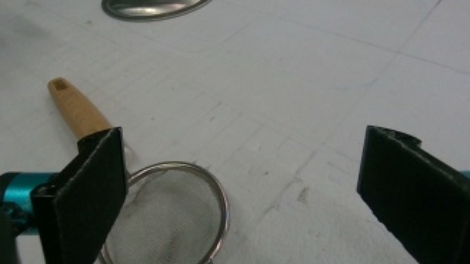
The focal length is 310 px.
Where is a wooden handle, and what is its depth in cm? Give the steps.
Position in the image: (86, 122)
Opposite edges: (63, 115), (87, 99)
Size in pixels = sqrt((87 - 63)**2 + (115 - 99)**2) = 29 px
Real size ~ 2.0 cm
Depth = focal length * real size / size in pixels = 310 * 2.0 / 29 = 21.4 cm
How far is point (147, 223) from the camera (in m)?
0.170
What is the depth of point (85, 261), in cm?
7.3
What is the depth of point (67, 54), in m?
0.308
